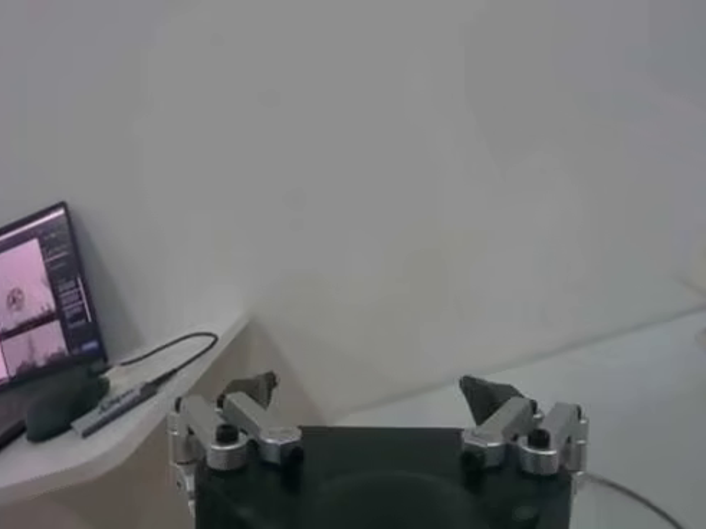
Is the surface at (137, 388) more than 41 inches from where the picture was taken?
no
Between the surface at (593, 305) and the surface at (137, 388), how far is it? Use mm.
574 millimeters
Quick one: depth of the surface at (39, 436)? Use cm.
45.1 centimeters
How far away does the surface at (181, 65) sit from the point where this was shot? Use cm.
64.3 centimeters
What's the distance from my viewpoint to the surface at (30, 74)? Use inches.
26.5 inches
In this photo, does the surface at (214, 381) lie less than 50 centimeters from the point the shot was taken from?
no
